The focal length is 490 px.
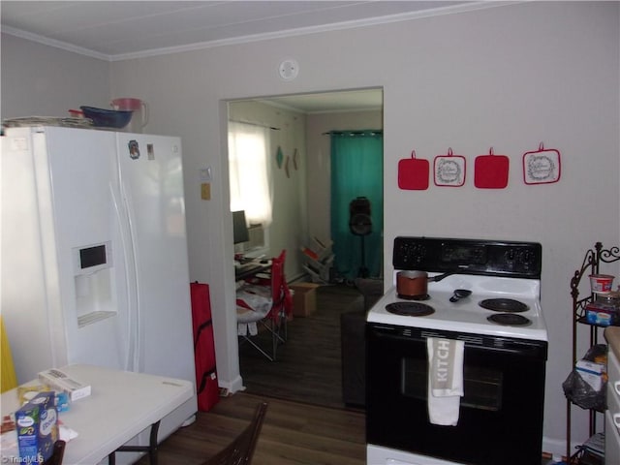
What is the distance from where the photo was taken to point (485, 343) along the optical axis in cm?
196

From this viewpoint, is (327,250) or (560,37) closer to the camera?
(560,37)

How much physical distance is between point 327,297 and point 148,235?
3.60 metres

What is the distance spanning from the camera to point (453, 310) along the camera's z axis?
219cm

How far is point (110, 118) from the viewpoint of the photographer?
104 inches

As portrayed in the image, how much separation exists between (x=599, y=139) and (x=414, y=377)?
4.66 ft

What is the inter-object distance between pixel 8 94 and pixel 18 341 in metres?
1.38

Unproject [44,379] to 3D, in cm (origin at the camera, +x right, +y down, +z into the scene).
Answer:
(-91, 50, 169)

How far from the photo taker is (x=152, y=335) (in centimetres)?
264

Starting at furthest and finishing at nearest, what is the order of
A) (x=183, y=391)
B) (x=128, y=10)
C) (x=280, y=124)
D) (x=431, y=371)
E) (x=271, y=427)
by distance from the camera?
1. (x=280, y=124)
2. (x=271, y=427)
3. (x=128, y=10)
4. (x=431, y=371)
5. (x=183, y=391)

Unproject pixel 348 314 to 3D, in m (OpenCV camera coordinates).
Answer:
(0.24, 0.51, 3.09)

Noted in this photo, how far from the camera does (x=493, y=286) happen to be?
7.93 feet

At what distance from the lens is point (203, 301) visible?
10.2 feet

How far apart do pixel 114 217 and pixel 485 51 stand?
2009mm

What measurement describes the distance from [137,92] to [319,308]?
3066 millimetres

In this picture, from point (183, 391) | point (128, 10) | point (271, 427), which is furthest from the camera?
point (271, 427)

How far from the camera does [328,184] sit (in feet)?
22.8

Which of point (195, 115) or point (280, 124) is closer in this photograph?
point (195, 115)

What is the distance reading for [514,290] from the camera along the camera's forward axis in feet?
7.82

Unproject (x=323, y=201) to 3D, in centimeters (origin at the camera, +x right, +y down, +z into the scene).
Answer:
(19, -44, 703)

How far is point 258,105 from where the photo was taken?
223 inches

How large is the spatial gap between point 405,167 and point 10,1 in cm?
206

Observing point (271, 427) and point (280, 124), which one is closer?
point (271, 427)
